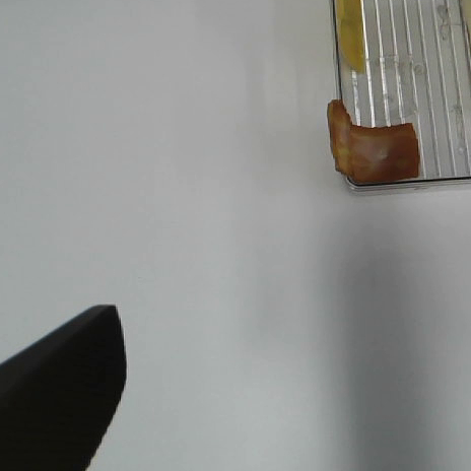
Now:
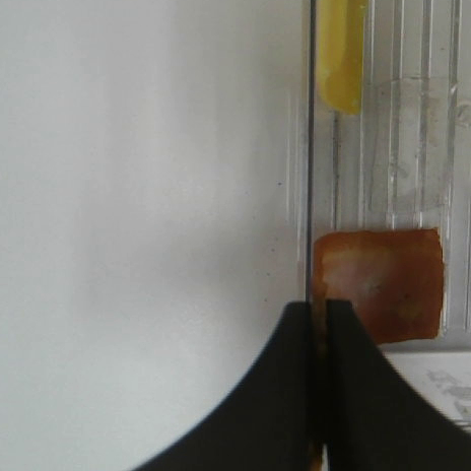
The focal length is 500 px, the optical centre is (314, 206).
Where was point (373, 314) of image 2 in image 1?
[383, 168]
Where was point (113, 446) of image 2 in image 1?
[257, 244]
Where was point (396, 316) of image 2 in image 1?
[396, 168]
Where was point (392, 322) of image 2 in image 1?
[394, 171]
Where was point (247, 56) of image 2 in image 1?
[308, 54]
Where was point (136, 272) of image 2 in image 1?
[263, 157]
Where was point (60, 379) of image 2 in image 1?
[230, 210]
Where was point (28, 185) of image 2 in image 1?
[213, 120]
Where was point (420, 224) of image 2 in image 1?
[403, 123]
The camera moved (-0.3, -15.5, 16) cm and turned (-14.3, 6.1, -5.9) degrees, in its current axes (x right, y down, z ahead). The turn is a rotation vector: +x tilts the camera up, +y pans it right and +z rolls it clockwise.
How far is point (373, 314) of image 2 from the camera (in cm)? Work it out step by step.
Match in image 1: (383, 168)
Lens distortion: small
Corrected for the turn = (383, 168) rotated by (14.3, -6.1, 5.9) degrees = (342, 43)
Parallax in y = 43 - 314 = -271 px
Pixels from centre = 43 - 206 = -163 px
Depth = (focal length × move down - pixels from centre × move ahead) / parallax = (500 × (-15.5) - (-163) × 16) / (-271) = (-7750 - (-2608)) / (-271) = -5142 / (-271) = 19.0 cm
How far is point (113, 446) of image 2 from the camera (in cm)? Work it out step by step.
Match in image 1: (257, 244)
Lens distortion: small
Corrected for the turn = (257, 244) rotated by (14.3, -6.1, 5.9) degrees = (204, 109)
Parallax in y = 109 - 446 = -337 px
Pixels from centre = 109 - 206 = -97 px
Depth = (focal length × move down - pixels from centre × move ahead) / parallax = (500 × (-15.5) - (-97) × 16) / (-337) = (-7750 - (-1552)) / (-337) = -6198 / (-337) = 18.4 cm
